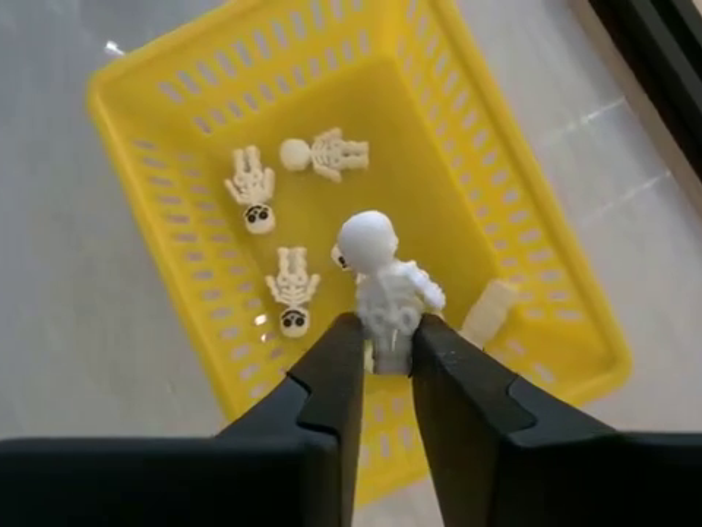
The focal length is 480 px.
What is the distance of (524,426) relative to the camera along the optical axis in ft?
0.203

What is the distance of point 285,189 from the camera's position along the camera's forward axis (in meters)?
0.193

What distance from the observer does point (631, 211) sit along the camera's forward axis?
7.47 inches

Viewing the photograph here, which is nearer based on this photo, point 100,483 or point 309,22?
point 100,483

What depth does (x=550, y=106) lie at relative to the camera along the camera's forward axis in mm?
193

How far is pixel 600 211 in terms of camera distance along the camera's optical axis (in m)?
0.190

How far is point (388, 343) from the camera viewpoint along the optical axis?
3.87 inches

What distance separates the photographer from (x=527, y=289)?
0.557ft

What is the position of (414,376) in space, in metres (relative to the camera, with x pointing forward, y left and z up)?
(0.102, -0.014, -0.024)

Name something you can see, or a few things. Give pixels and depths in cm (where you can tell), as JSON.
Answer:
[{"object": "white skeleton", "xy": [383, 286]}, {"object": "yellow basket", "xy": [323, 220], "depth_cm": 19.2}]

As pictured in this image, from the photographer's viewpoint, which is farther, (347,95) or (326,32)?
(347,95)

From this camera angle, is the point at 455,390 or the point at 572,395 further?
the point at 572,395

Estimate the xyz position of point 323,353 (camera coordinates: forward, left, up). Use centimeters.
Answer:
(8.5, 0.5, -1.6)

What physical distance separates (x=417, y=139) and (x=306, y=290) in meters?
0.074

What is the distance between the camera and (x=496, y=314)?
17.5 centimetres

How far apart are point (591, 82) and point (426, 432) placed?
6.61 inches

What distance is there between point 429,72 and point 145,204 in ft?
0.340

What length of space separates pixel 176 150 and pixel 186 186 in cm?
1.5
